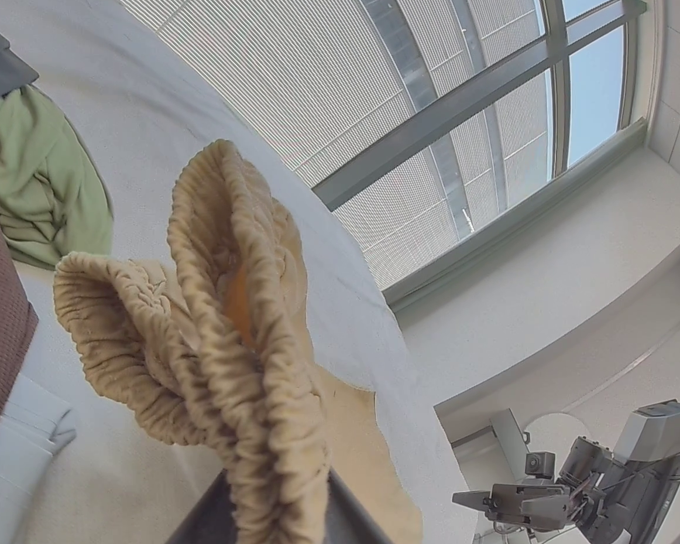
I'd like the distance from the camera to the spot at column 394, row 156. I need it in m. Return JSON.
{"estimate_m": 1.46}
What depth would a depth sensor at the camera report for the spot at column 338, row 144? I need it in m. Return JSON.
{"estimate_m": 1.46}
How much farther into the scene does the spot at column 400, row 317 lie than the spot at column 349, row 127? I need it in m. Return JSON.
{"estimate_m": 0.86}
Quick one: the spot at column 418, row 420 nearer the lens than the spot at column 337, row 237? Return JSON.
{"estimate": true}
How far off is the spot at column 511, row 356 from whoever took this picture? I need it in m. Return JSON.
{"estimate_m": 1.87}
